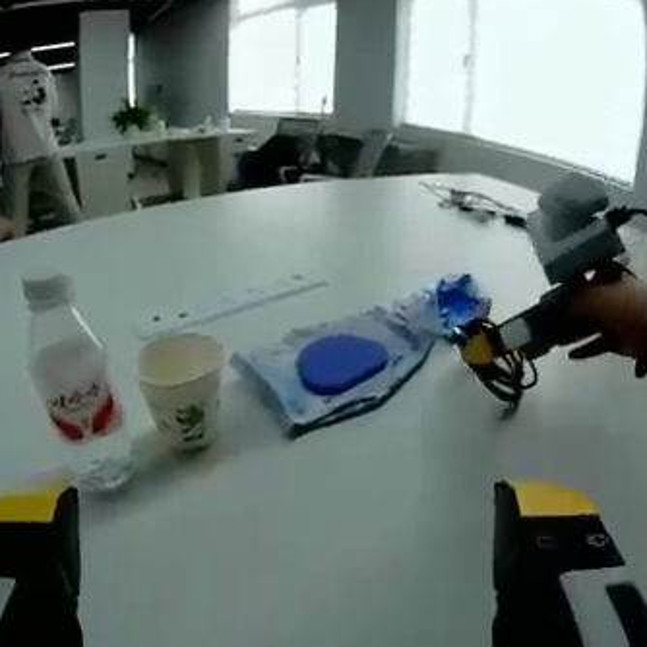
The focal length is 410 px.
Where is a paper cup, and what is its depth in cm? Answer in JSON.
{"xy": [183, 388], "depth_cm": 28.7}
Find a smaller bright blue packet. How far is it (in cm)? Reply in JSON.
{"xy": [458, 305], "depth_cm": 53.4}
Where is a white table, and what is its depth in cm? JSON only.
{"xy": [349, 615], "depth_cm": 20.5}
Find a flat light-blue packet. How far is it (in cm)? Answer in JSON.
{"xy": [334, 367], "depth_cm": 41.6}
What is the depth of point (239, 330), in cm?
49.8
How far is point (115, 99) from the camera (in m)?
4.609
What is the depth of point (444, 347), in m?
0.467
